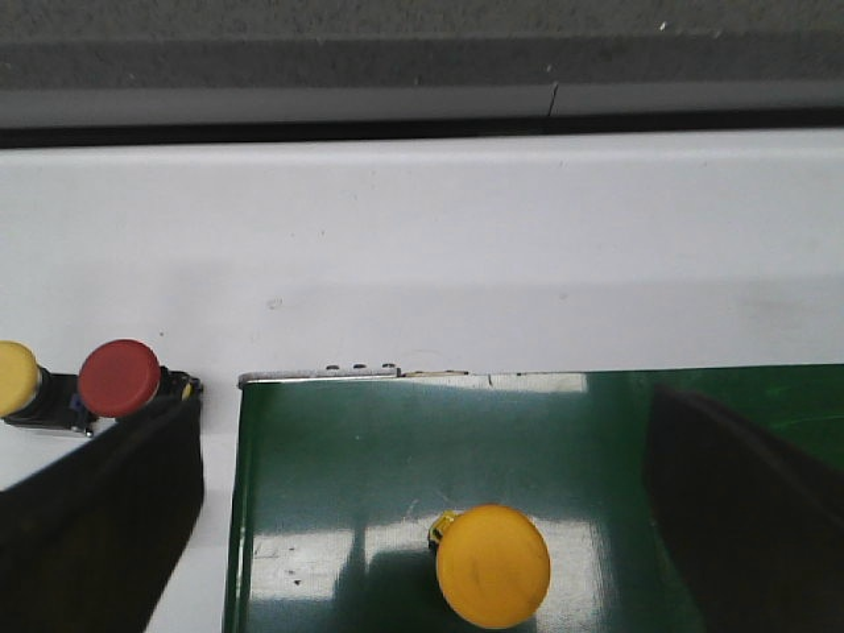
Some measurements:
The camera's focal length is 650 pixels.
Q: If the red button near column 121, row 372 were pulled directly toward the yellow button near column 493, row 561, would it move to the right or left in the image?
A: right
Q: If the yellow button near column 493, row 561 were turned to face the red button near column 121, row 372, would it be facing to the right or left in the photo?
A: left
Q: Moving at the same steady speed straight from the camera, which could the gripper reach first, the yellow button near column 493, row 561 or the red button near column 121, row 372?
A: the yellow button
